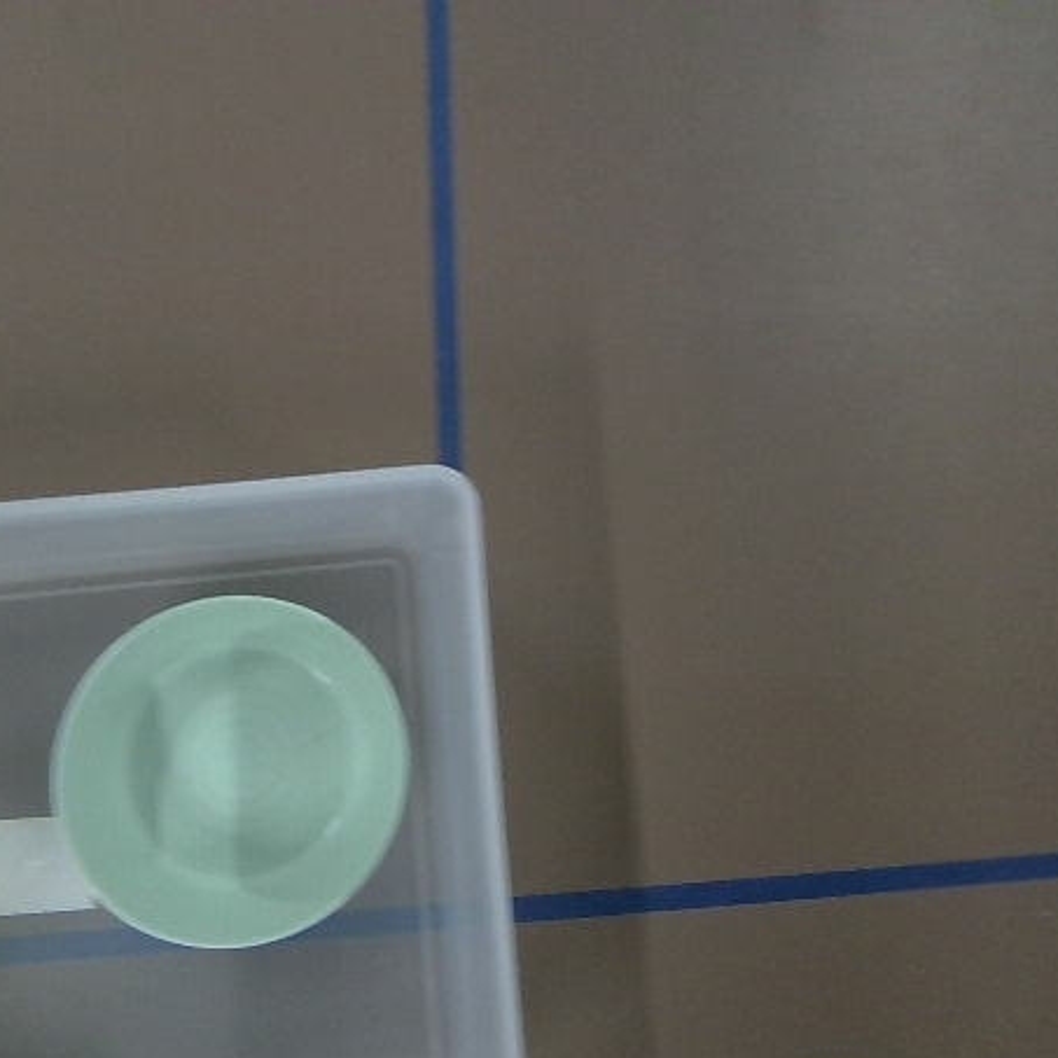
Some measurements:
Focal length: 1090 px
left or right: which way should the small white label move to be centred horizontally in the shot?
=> right
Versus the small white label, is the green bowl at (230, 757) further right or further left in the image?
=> right
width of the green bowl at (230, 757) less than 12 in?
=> yep
